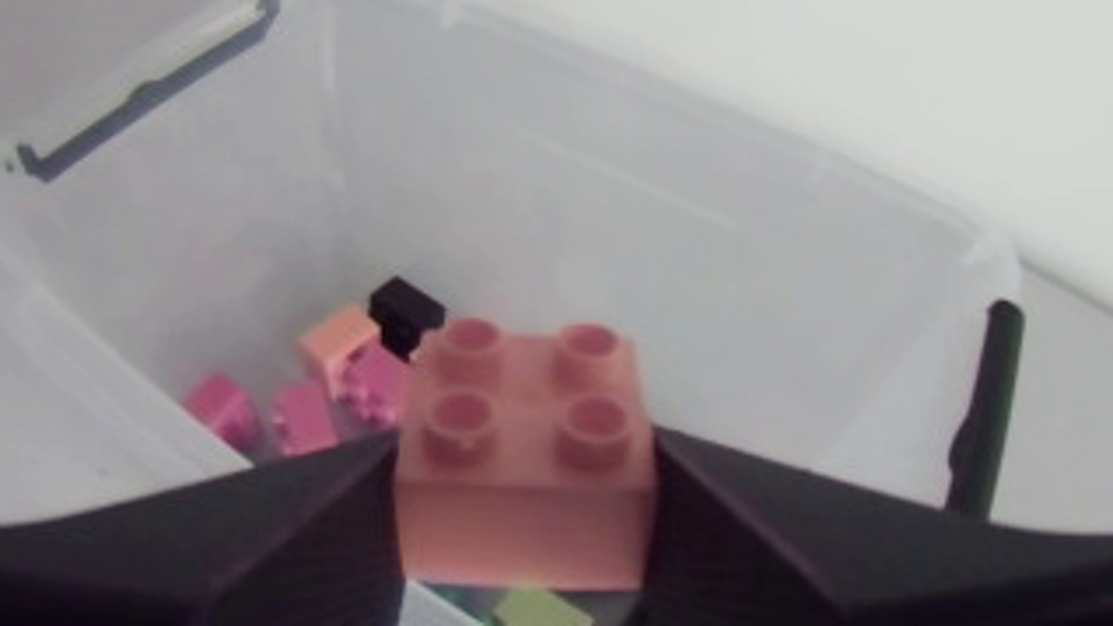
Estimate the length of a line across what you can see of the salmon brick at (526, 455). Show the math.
Real size ≈ 3.3 cm
Opposite edges: (520, 585), (533, 333)
Apparent size = √((533 − 520)² + (585 − 333)²) = 252 px
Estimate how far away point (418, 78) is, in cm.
30.3
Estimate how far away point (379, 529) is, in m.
0.083
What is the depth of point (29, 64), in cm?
54.2
